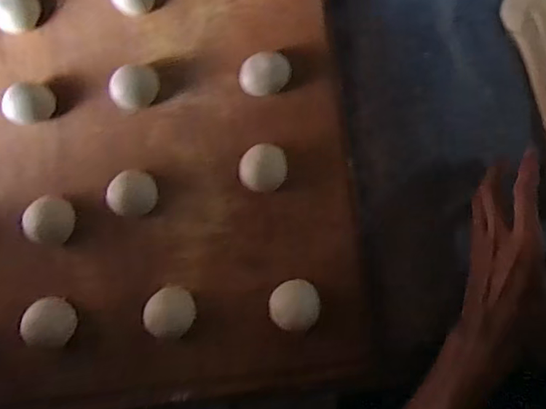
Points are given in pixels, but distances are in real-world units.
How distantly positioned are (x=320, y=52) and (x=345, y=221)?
16.7 cm

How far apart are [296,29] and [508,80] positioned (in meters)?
0.22

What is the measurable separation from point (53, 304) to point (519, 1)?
1.784 ft

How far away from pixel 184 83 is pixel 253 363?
279 millimetres

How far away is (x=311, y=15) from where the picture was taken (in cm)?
44.7

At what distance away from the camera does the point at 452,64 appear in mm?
446

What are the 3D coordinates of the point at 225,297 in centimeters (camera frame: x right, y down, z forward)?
(-3.9, 8.4, 47.5)

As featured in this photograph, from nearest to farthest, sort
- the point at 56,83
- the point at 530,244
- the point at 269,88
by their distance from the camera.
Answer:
1. the point at 530,244
2. the point at 269,88
3. the point at 56,83

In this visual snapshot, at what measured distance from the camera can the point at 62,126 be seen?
1.673 feet

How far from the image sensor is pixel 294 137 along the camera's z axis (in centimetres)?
45.0

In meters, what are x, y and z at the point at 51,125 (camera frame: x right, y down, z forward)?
(-0.216, -0.083, 0.506)

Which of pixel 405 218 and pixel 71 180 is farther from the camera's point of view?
pixel 71 180

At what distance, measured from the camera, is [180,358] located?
0.49 m

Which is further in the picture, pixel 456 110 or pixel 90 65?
pixel 90 65

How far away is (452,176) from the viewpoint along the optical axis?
17.60 inches

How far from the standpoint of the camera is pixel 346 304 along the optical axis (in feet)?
1.52

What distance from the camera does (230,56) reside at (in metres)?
0.46

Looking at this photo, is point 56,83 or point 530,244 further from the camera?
point 56,83

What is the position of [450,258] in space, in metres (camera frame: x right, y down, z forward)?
(0.174, 0.053, 0.449)

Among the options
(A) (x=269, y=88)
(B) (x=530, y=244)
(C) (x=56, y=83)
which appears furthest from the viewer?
(C) (x=56, y=83)

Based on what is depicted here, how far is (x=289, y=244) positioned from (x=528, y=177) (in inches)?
8.93

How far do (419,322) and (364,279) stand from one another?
6.5 cm

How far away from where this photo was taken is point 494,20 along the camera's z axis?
1.432 ft
